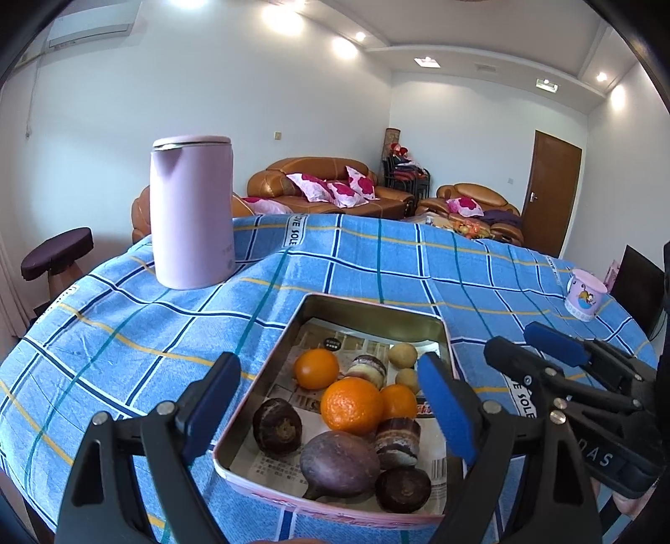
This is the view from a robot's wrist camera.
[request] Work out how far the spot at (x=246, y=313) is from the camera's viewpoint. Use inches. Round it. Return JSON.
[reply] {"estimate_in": 11}
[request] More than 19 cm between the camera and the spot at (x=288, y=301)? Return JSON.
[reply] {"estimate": true}
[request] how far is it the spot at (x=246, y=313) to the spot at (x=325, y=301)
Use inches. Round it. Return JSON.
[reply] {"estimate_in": 4}
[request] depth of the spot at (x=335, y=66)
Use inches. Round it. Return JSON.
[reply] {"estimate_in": 96}
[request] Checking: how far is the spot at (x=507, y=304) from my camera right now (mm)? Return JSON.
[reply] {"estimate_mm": 365}
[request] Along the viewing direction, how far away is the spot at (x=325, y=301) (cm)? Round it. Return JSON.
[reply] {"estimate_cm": 27}
